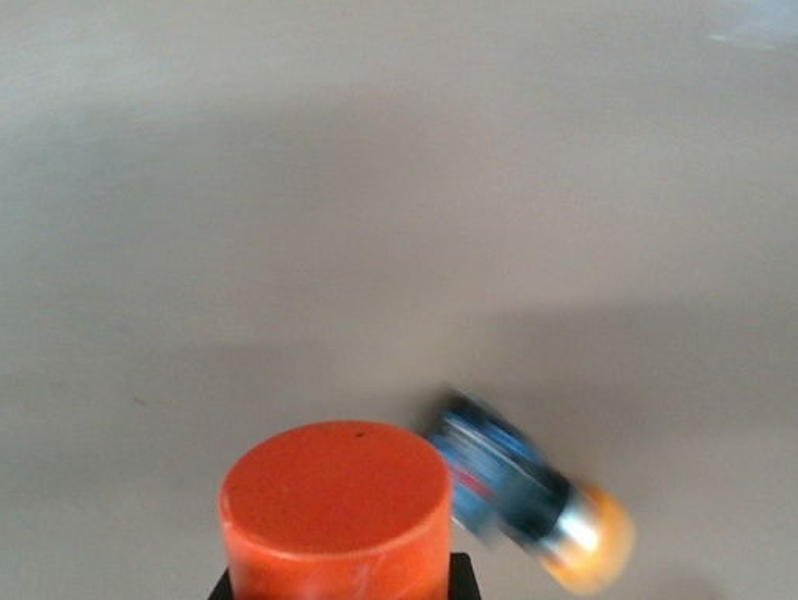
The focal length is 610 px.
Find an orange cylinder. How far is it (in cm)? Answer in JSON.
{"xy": [334, 509], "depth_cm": 11.4}
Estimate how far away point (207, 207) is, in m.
0.199
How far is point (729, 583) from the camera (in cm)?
25.1
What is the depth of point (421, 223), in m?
0.196
